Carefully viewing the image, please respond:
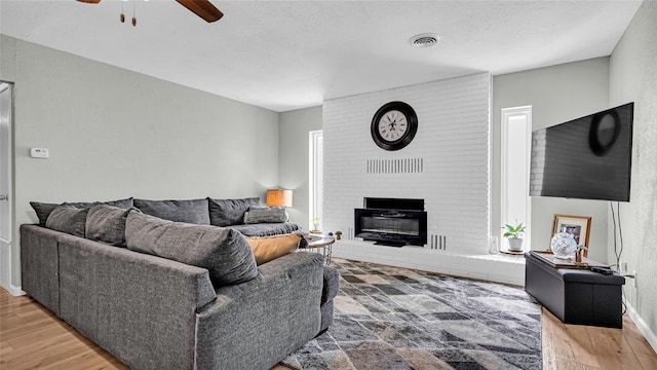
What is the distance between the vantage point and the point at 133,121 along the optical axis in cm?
409

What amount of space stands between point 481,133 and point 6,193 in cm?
522

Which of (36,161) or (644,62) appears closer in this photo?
(644,62)

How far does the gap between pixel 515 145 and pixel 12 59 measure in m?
5.48

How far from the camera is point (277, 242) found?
80.4 inches

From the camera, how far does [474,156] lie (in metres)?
4.13

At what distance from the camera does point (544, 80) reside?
3881 mm

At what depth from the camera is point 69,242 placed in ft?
7.59

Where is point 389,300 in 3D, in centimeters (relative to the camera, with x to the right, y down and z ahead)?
(57, 109, 309)

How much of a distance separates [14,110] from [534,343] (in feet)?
15.9

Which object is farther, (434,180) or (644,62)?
(434,180)

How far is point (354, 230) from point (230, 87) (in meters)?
2.80

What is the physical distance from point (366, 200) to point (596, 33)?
3215mm

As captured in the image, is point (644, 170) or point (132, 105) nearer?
point (644, 170)

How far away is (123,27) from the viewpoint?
295cm

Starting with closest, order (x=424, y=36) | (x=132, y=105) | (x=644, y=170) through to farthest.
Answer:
(x=644, y=170)
(x=424, y=36)
(x=132, y=105)

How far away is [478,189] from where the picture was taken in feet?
13.5

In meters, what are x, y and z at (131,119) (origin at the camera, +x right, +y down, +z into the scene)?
(-2.44, -0.81, 4.07)

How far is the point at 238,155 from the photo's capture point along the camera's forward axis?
18.1 ft

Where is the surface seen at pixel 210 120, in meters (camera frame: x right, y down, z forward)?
(-1.81, -0.99, 5.06)

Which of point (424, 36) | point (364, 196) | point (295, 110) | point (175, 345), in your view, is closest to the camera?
point (175, 345)

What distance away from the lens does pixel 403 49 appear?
3.40 meters

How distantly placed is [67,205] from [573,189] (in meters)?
4.76
